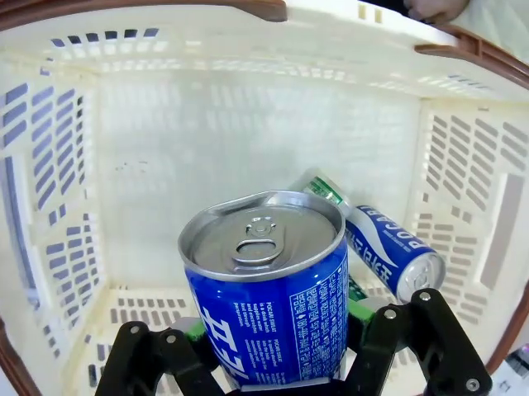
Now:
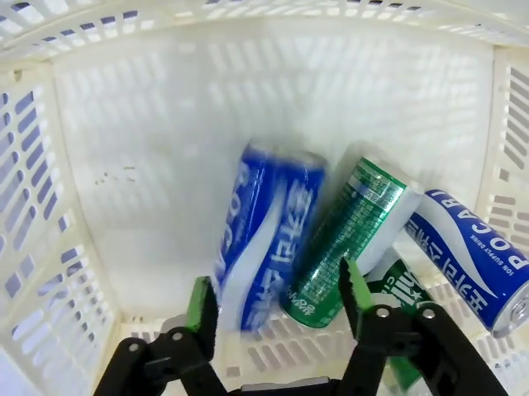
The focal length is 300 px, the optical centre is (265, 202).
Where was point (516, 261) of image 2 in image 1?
[414, 244]
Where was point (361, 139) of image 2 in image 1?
[308, 161]
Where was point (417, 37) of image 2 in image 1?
[355, 92]
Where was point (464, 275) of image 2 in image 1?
[376, 256]
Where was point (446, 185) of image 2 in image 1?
[375, 204]
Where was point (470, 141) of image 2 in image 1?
[396, 171]
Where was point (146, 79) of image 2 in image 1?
[166, 102]
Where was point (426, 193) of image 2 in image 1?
[356, 207]
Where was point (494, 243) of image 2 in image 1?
[400, 234]
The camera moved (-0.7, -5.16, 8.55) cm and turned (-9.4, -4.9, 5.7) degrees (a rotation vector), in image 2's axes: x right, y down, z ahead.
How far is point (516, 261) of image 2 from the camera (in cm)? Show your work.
Same point in image 1: (414, 244)
Lens distortion: too large to triangulate
Depth by eye ≈ 13.4 cm
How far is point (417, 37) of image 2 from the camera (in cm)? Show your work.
Same point in image 1: (355, 92)
Lens distortion: too large to triangulate
Depth by eye ≈ 18.0 cm
